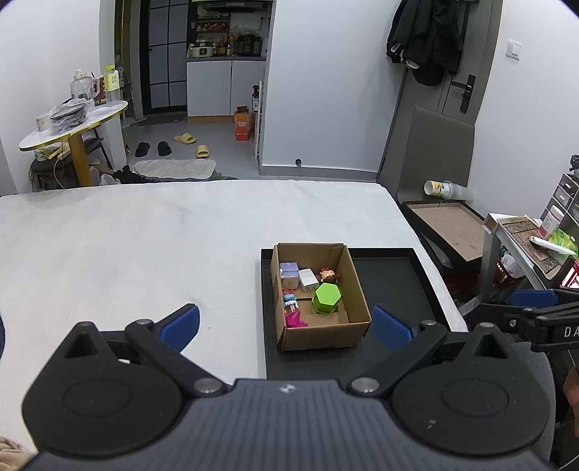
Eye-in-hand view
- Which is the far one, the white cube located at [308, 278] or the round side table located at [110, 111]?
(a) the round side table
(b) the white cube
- (a)
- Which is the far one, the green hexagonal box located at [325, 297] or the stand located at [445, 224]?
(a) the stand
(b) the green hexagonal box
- (a)
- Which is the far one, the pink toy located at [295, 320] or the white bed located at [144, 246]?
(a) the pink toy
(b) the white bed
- (b)
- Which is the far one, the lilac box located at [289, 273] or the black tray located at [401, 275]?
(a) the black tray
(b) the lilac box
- (a)
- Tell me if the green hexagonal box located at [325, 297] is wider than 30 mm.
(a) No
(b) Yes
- (b)
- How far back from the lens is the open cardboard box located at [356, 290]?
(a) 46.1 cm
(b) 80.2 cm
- (a)
